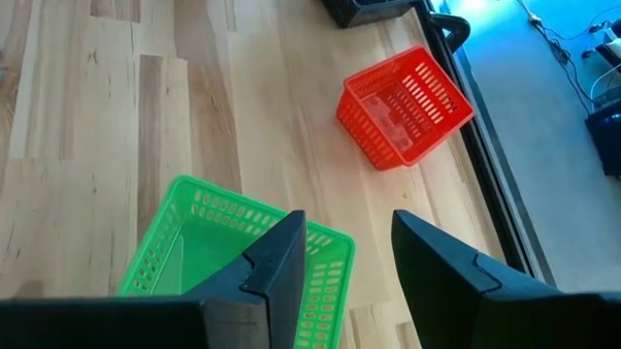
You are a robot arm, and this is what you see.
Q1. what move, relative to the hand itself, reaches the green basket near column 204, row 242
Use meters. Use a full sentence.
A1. Relative to the jaws and in their own frame, the green basket near column 204, row 242 is 0.109 meters left, 0.103 meters down and 0.145 meters forward.

